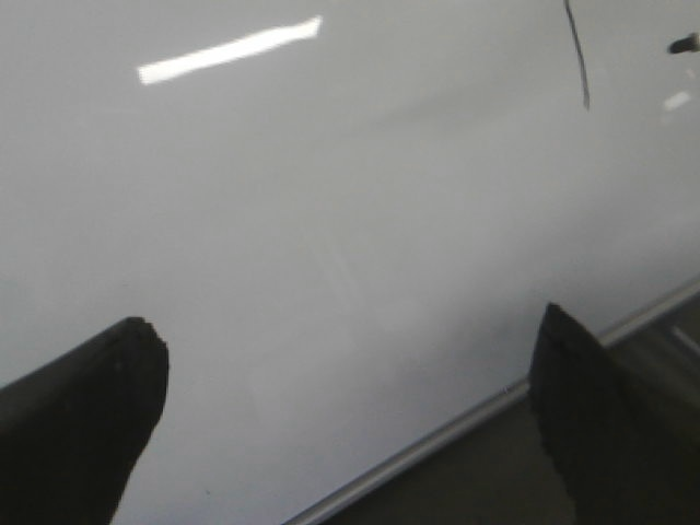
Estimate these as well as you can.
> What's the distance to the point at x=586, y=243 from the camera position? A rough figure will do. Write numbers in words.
four hundred sixty-five millimetres
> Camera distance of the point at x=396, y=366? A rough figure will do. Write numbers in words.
four hundred nineteen millimetres
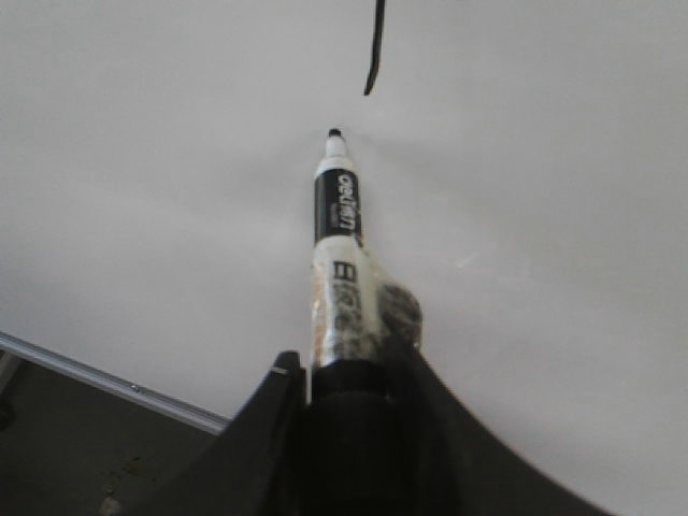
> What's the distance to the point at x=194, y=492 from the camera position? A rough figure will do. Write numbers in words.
sixty-six millimetres
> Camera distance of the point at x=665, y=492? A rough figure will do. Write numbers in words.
two hundred thirty-two millimetres
